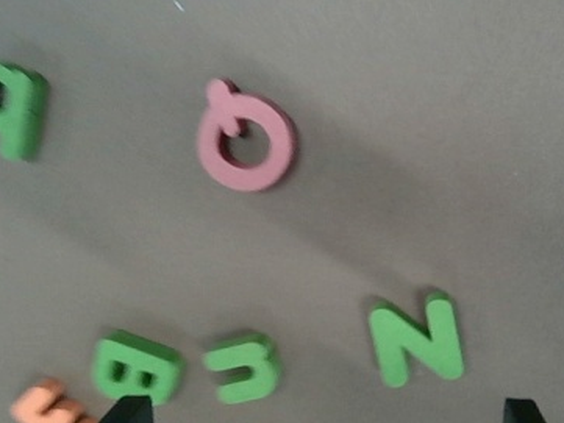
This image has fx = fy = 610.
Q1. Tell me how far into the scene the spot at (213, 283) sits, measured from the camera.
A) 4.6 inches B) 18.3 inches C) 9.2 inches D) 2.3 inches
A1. C)

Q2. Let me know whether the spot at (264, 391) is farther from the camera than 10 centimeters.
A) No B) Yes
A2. B)

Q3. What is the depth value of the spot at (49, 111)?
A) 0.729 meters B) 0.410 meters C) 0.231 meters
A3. C)

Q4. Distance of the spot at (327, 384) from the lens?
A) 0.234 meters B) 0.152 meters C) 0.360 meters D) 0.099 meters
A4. A)

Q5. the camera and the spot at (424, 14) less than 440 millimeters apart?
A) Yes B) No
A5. A)

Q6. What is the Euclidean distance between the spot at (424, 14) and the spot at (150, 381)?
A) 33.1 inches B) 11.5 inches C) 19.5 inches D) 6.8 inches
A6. D)

